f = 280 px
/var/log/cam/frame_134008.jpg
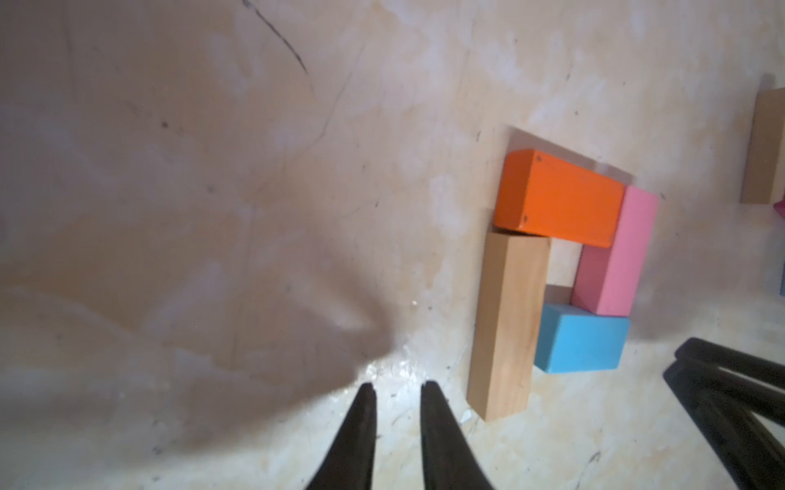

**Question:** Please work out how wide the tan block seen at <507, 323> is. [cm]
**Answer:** 2.9 centimetres or so.

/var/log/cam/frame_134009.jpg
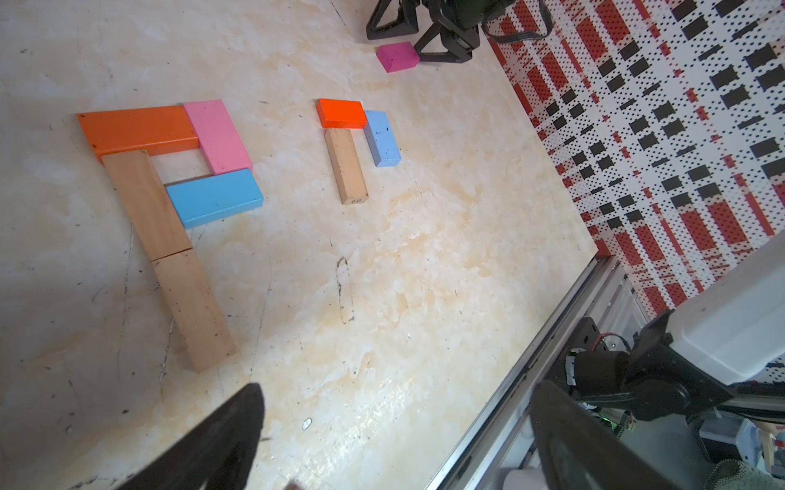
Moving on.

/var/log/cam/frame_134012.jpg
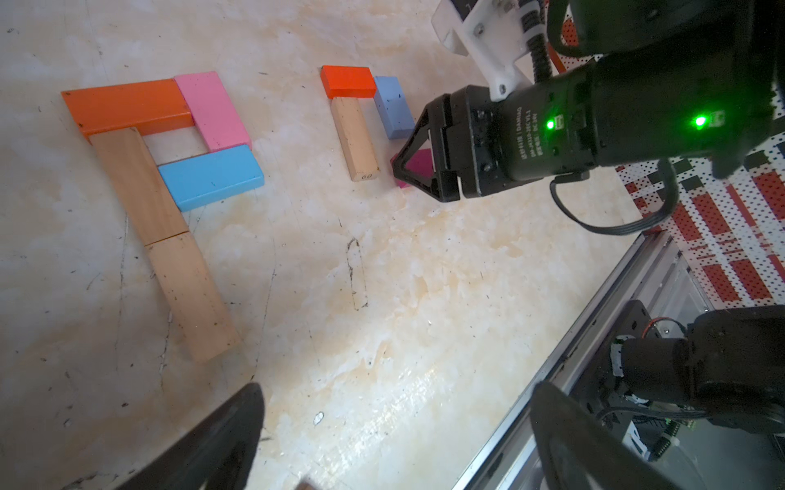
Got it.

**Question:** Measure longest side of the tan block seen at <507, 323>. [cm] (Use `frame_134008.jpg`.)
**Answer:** It comes to about 7.5 centimetres.

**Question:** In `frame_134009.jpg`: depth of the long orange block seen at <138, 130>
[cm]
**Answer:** Estimated at 19.6 centimetres.

